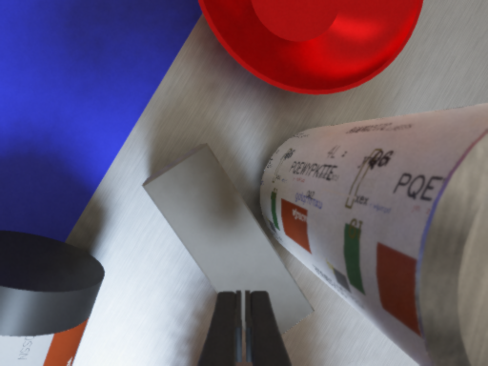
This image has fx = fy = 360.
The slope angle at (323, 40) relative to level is 33 degrees.
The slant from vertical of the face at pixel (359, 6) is 55 degrees.
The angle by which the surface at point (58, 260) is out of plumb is 0 degrees.
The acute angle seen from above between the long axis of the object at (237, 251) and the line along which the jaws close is 58 degrees.
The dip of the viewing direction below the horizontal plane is 77 degrees.
